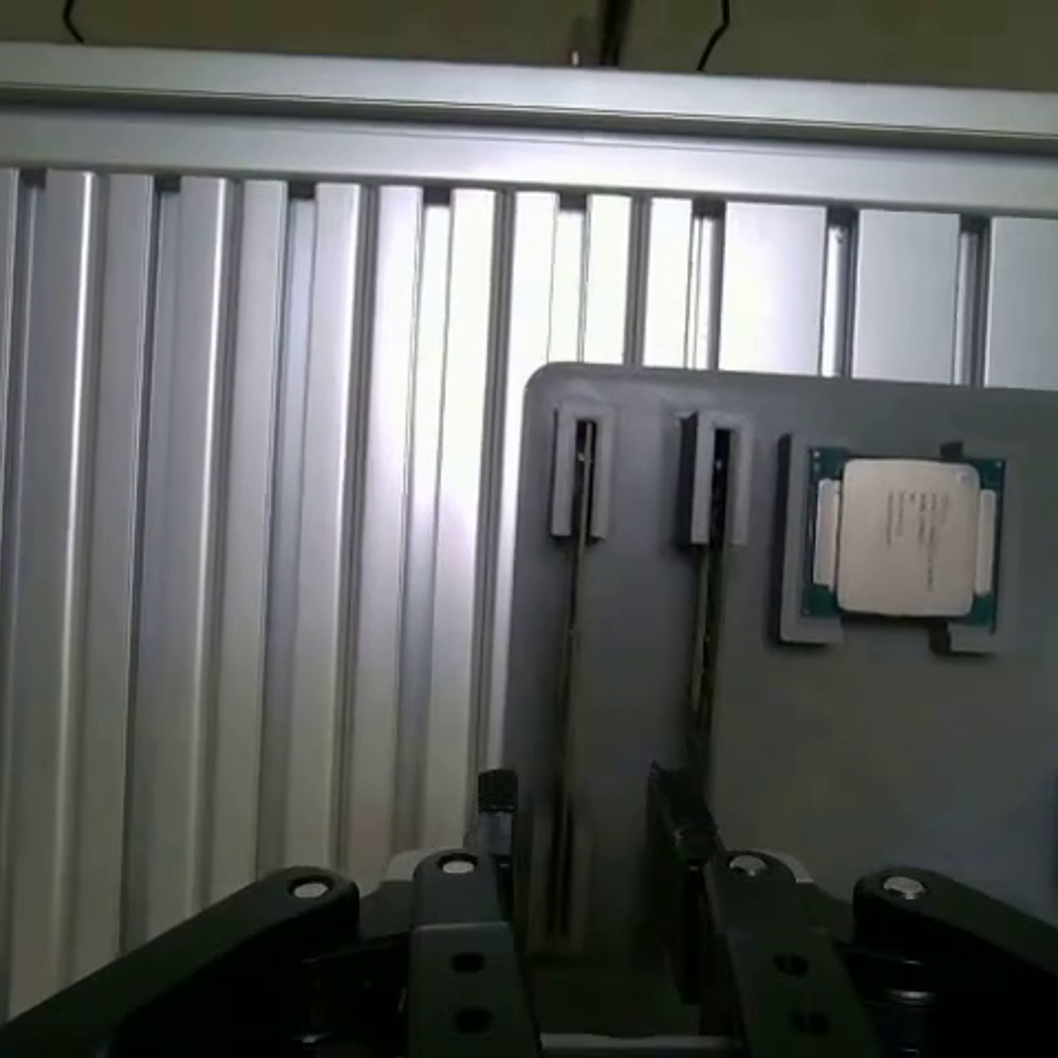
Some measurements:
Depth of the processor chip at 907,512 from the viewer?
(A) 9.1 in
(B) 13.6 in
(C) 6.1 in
A
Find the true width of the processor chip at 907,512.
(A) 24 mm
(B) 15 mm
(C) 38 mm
C
